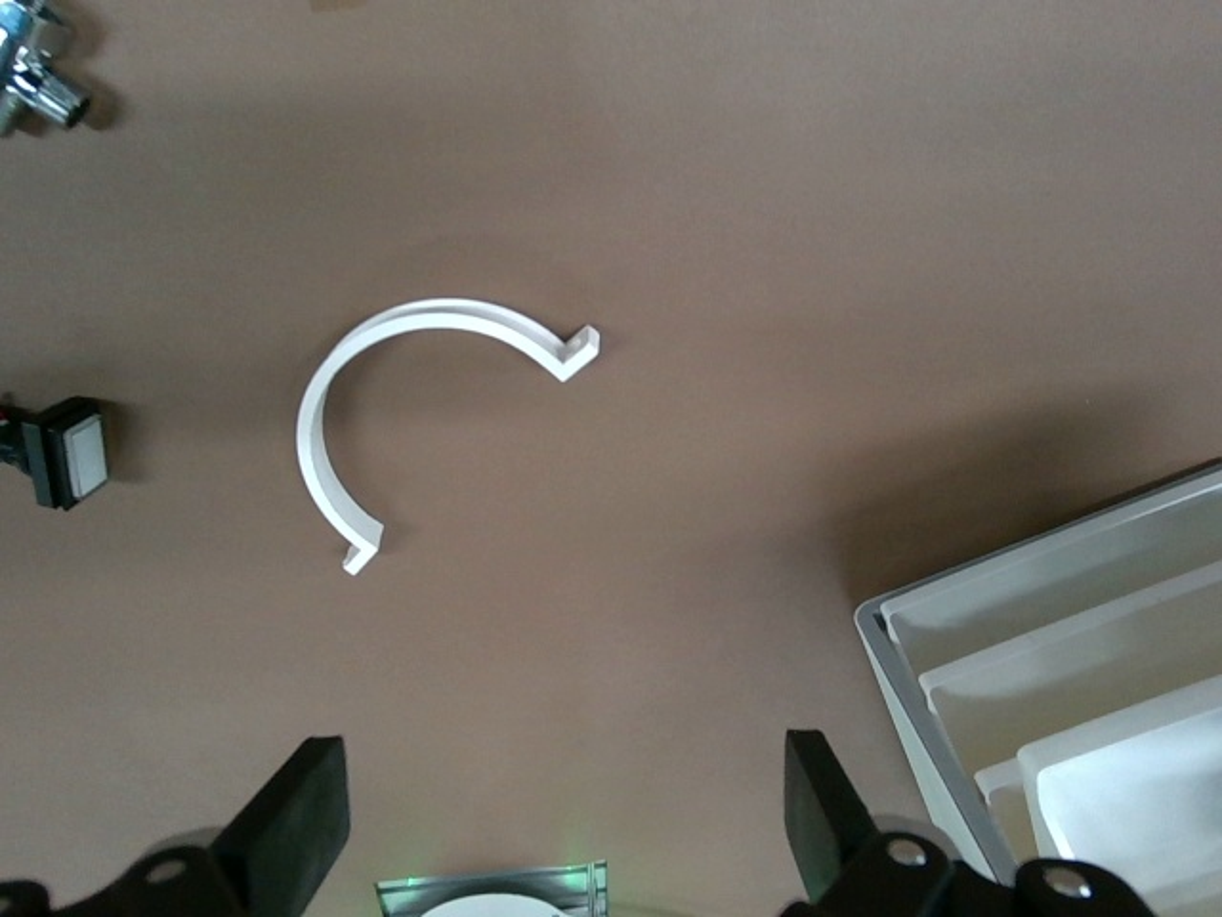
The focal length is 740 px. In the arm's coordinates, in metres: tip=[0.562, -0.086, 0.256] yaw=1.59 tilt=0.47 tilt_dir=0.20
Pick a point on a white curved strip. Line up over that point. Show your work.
White curved strip: pixel (562, 358)
Where the gripper would land: (549, 335)
Offset right in the image ≈ 0.006 m
Offset up in the image ≈ -0.009 m
Image right, in the arm's axes = (cos(yaw), sin(yaw)) = (cos(1.59), sin(1.59)) = (-0.019, 1.000)
Image up, in the arm's axes = (-sin(yaw), cos(yaw)) = (-1.000, -0.019)
Move = offset right × image right + offset up × image up = 0.006 × (-0.019, 1.000) + (-0.009) × (-1.000, -0.019) = (0.009, 0.006) m
Target = tip + move = (0.562, -0.086) + (0.009, 0.006) = (0.571, -0.080) m
Distance to move = √(0.009² + 0.006²) = 0.011 m
Lined up to begin with (within 0.02 m)? 0.011 < 0.02, so yes
